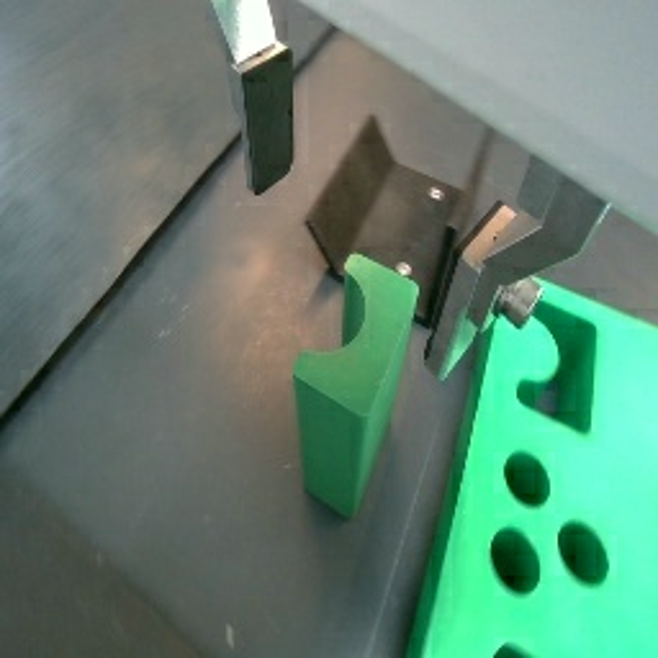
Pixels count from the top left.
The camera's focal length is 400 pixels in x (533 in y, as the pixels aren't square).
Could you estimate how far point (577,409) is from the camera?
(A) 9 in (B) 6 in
A
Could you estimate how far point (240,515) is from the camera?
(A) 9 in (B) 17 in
A
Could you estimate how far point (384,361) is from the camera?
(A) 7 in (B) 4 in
A
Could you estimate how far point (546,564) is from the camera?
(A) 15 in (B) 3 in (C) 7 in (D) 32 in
C
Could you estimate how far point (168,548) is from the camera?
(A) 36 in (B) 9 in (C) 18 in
B
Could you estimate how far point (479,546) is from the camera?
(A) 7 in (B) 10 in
A
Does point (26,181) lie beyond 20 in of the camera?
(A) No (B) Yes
A
